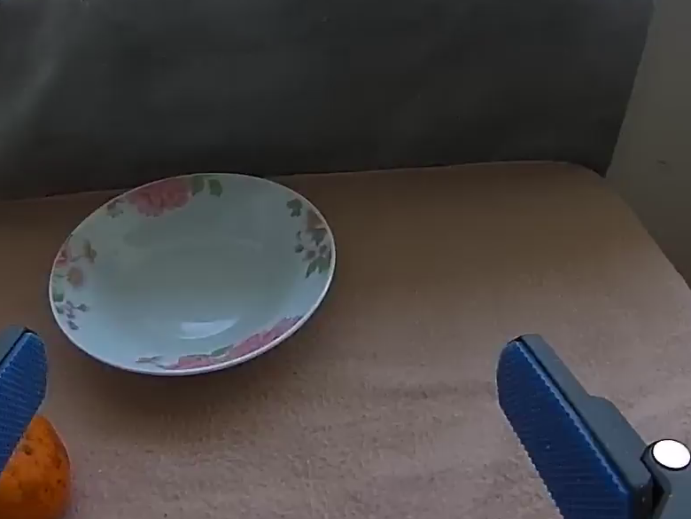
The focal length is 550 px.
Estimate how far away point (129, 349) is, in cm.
29.1
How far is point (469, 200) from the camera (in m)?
0.395
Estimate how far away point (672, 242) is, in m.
0.480
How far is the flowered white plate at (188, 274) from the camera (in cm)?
34.0
